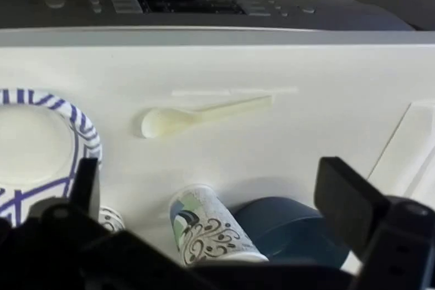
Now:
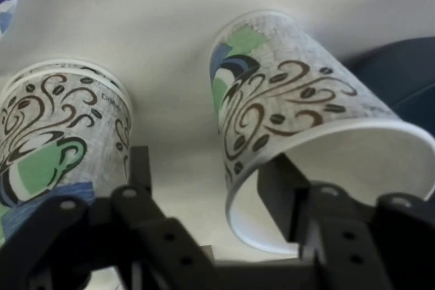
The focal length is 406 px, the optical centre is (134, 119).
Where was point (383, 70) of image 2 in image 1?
[254, 216]
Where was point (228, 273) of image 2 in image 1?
on the gripper
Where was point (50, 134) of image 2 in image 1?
hidden
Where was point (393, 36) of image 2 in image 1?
[258, 196]
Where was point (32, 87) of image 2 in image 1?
hidden
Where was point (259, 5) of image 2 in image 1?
[196, 182]
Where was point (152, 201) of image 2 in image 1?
on the gripper
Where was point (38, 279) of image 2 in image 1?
on the gripper
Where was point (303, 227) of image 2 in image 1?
on the gripper
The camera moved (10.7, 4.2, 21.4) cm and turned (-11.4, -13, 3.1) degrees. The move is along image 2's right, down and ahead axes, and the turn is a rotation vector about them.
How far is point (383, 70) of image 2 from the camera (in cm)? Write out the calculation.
Same point in image 1: (254, 216)
Lens distortion: small
With the camera's turn undone = (254, 216) rotated by (11.4, 13, -3.1) degrees = (362, 129)
Shift in y = 129 − 70 = 59 px
Pixels from centre = 129 − 119 = 10 px
Depth = (focal length × move down − pixels from centre × move ahead) ÷ shift = (406 × 4.2 − 10 × 21.4) ÷ 59 = (1705.2 − 214) ÷ 59 = 1491.2 ÷ 59 = 25.3 cm
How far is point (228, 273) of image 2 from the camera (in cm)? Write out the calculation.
Same point in image 1: it moves with the camera, so can't triangulate
Estimated depth ≈ 9.1 cm
